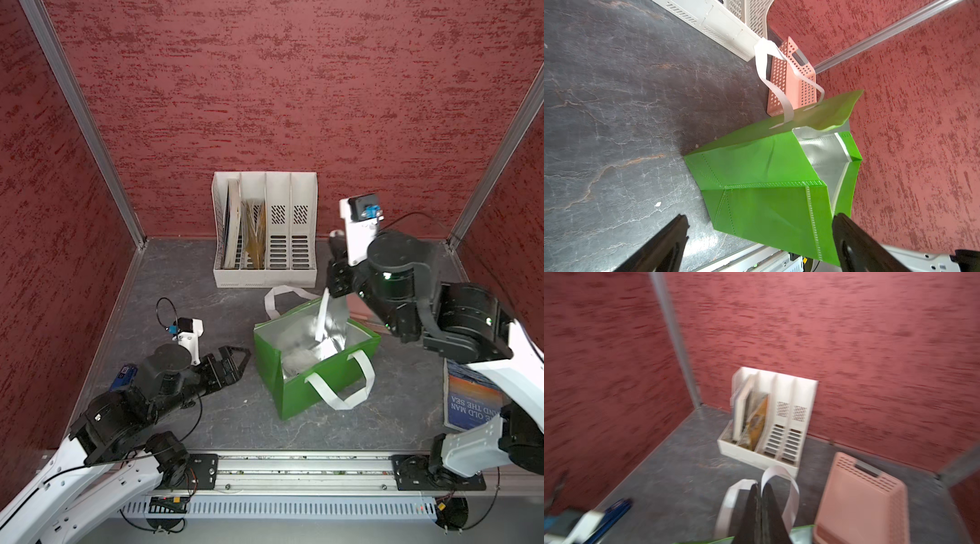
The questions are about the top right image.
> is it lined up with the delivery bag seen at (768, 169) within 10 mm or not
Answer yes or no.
No.
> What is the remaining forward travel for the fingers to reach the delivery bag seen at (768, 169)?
3.1 in.
